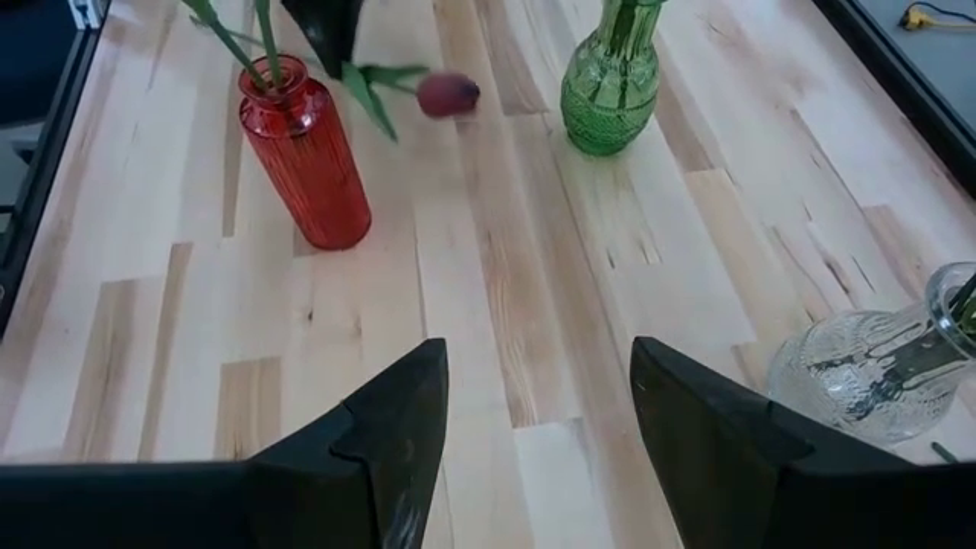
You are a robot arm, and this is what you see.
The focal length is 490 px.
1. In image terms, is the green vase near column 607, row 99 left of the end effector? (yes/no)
no
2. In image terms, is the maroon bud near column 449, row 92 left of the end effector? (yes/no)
yes
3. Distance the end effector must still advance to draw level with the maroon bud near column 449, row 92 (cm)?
35.6 centimetres
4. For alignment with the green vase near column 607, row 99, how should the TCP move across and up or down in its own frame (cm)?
right by 6.9 centimetres and up by 5.0 centimetres
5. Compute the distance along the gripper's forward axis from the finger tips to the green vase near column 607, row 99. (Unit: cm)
28.1 centimetres
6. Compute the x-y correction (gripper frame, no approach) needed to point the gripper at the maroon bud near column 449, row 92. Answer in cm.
left by 5.2 centimetres and up by 5.5 centimetres
